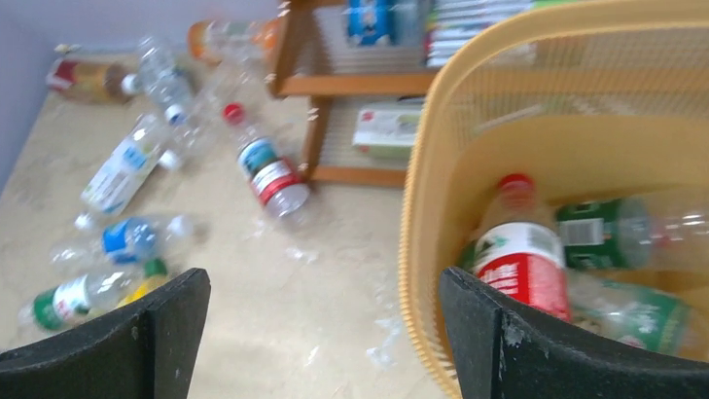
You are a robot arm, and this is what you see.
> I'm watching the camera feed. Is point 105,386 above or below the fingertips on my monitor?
Below.
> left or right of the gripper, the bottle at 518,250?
right
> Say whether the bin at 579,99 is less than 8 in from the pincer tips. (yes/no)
No.
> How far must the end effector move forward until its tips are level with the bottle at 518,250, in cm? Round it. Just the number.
9
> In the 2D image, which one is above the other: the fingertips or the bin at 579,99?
The bin at 579,99.
